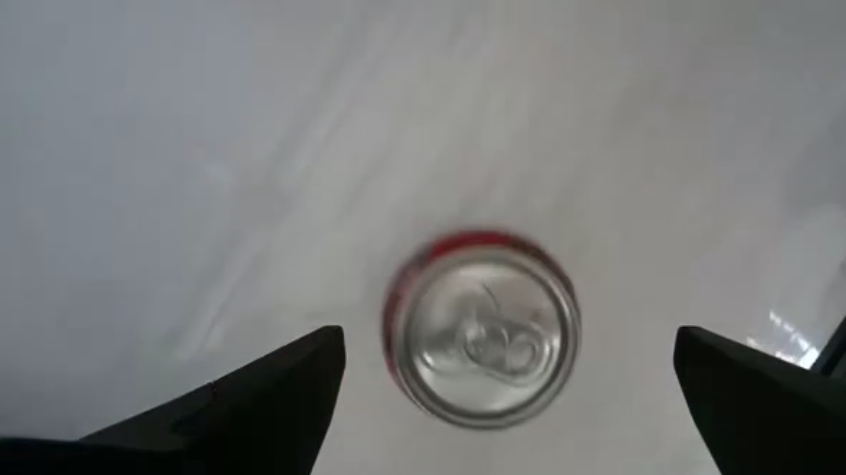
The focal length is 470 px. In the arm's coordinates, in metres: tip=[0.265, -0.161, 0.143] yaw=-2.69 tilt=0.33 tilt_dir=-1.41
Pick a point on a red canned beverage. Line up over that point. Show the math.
Red canned beverage: at (481, 334)
Spot straight below the gripper: (456, 290)
Error right in the image ≈ 0.013 m
Error up in the image ≈ -0.025 m
Image right, in the arm's axes = (cos(yaw), sin(yaw)) = (cos(-2.69), sin(-2.69)) = (-0.900, -0.436)
Image up, in the arm's axes = (-sin(yaw), cos(yaw)) = (0.436, -0.900)
Move = error right × image right + error up × image up = 0.013 × (-0.900, -0.436) + (-0.025) × (0.436, -0.900) = (-0.023, 0.017) m
Goal = tip + move = (0.265, -0.161) + (-0.023, 0.017) = (0.242, -0.144) m
Distance to move = √((-0.023)² + 0.017²) = 0.029 m
Already lined up (within 0.02 m)? 0.029 ≥ 0.02, so no
